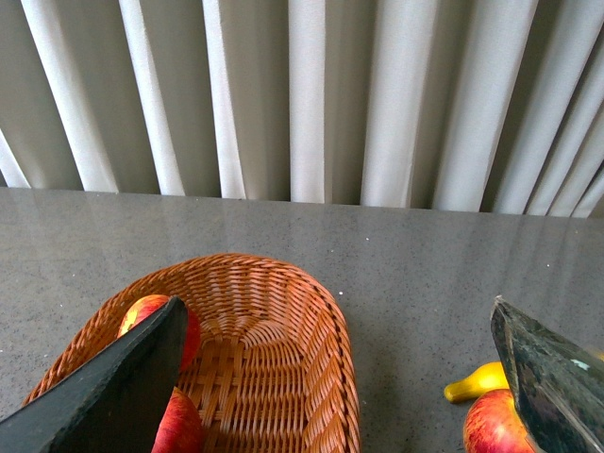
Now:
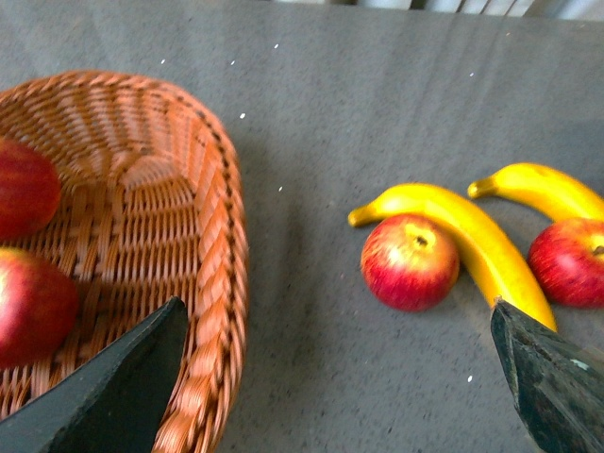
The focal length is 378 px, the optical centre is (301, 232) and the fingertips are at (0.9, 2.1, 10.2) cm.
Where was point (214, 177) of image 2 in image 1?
[325, 340]
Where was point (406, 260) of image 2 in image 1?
[513, 436]
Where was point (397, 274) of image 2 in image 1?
[507, 450]
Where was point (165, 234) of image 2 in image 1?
[276, 390]
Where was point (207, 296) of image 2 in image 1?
[316, 452]
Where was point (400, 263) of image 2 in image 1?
[508, 439]
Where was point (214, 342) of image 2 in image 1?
out of view
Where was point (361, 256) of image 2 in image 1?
[463, 431]
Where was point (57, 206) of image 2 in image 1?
[195, 355]
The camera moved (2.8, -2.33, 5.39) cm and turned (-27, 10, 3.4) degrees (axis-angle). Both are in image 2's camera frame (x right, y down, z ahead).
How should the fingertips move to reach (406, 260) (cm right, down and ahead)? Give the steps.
Same point in image 1: (513, 436)
Lens distortion: small
With the camera's turn undone = (513, 436) rotated by (27, -10, -3.4) degrees = (420, 226)
Disparity in y = 226 - 260 = -34 px
Pixels from centre = 226 - 232 = -6 px
Depth = (focal length * move down - pixels from centre * move ahead) / disparity = (378 * (-2.33) - (-6) * 5.39) / (-34) = (-880.74 - (-32.34)) / (-34) = -848.4 / (-34) = 25.0 cm
Right of the camera = (x - centre x) * depth / focal length = (406 - 301) * 25.0 / 378 = 6.9 cm
Down from the camera = (y - centre y) * depth / focal length = (260 - 232) * 25.0 / 378 = 1.9 cm
Offset = (right, down, depth) - fingertips = (6.9, 1.9, 25.0) - (0.9, 2.1, 10.2) = (6.0, -0.2, 14.8) cm
If I closed now, would that point be between the fingertips? no
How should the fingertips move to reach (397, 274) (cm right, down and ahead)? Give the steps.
Same point in image 1: (507, 450)
Lens distortion: small, but there's too little parallax to triangulate reliably
Depth ~ 25.9 cm
Right of the camera = (x - centre x) * depth / focal length = (397 - 301) * 25.9 / 378 = 6.6 cm
Down from the camera = (y - centre y) * depth / focal length = (274 - 232) * 25.9 / 378 = 2.9 cm
Offset = (right, down, depth) - fingertips = (6.6, 2.9, 25.9) - (0.9, 2.1, 10.2) = (5.7, 0.8, 15.7) cm
If I closed now, would that point be between the fingertips? no
